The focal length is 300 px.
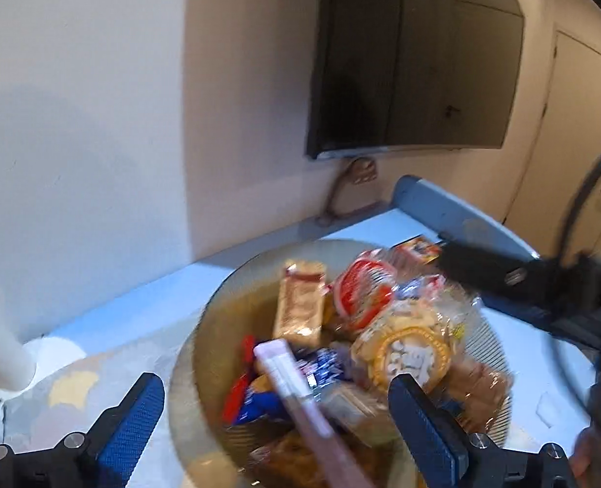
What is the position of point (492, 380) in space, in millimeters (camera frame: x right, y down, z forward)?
(147, 93, 173)

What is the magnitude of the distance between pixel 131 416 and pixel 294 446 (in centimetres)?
13.0

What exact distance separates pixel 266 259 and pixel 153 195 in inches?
5.63

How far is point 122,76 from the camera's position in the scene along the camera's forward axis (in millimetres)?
203

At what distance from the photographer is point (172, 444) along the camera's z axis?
0.607 feet

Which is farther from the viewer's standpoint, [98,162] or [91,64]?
[98,162]

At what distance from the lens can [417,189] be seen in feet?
1.756

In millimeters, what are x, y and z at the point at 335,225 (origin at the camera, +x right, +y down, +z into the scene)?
(58, -31, 499)

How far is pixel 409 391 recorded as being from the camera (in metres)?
0.088

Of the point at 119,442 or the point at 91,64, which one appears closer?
the point at 119,442

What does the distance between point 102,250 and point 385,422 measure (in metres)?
0.314

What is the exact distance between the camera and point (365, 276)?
0.880 ft

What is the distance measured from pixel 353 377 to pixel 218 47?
0.322 metres

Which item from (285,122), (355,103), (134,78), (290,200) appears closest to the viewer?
(134,78)

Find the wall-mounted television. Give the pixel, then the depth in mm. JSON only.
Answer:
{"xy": [407, 56], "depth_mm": 278}

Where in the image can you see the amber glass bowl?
(225, 335)

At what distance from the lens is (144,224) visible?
0.989 feet

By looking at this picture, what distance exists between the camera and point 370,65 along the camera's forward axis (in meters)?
0.254

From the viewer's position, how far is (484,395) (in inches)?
6.59
